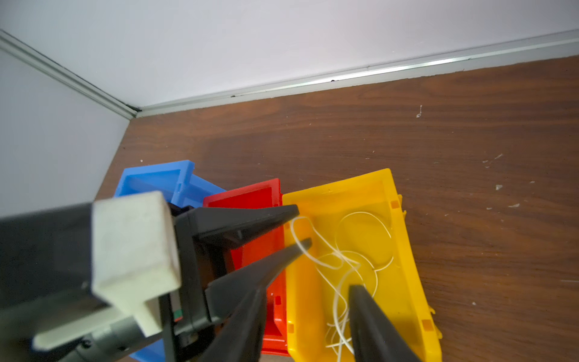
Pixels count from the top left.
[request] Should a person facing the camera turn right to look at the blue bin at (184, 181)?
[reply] Yes.
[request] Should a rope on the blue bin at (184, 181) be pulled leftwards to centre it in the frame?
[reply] No.
